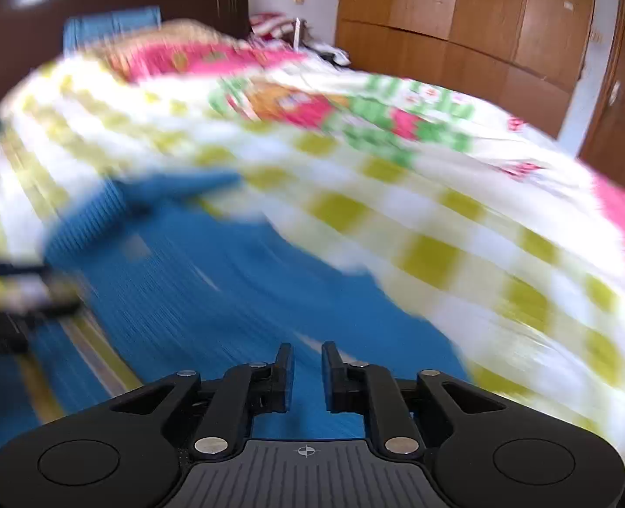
From the camera's viewpoint, is the surface at (235, 192) closer in than the surface at (109, 332)? True or false?
False.
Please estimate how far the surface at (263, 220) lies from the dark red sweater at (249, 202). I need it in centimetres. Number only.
No dark red sweater visible.
What's the distance from my viewpoint to the surface at (296, 358), in centimetres? Number only.
21.6
Give me the direct distance from the blue sweater at (228, 284) to the surface at (477, 357). I need it in centimetres. Number only.
20.9
